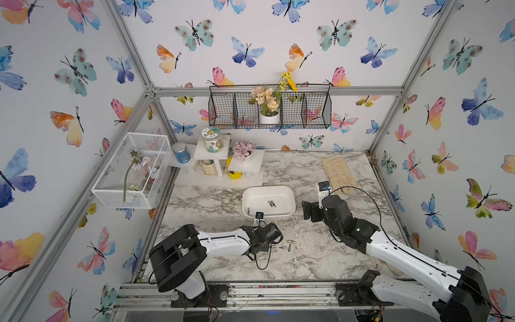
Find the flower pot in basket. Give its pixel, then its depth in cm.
(267, 101), 82.5 cm
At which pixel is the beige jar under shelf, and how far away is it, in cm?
(208, 166), 104.9 cm
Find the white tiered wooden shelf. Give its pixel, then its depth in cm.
(221, 169), 105.1 cm
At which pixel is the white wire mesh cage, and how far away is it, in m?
(138, 172), 0.766 m
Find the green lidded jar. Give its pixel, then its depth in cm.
(213, 142), 86.6 cm
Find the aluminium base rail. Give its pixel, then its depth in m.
(140, 297), 0.764 m
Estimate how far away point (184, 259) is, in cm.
43.9
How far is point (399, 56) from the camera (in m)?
0.855
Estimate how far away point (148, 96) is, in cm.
91.8
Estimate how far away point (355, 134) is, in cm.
115.5
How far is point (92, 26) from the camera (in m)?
0.663
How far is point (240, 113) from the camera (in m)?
1.030
